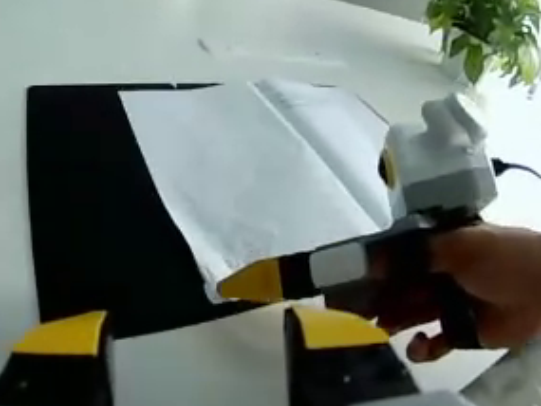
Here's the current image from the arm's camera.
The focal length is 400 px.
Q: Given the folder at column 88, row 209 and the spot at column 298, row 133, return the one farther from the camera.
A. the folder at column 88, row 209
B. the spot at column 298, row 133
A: B
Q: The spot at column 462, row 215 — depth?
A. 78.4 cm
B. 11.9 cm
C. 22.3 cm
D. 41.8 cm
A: C
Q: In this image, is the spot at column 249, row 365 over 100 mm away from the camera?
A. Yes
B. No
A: A
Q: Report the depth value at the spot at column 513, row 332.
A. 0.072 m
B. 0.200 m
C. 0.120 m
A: B
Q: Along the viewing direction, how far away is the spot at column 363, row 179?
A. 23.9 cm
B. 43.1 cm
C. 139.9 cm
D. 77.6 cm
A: B
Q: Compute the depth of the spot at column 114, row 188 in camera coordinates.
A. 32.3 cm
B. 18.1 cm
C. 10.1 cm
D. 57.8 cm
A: A
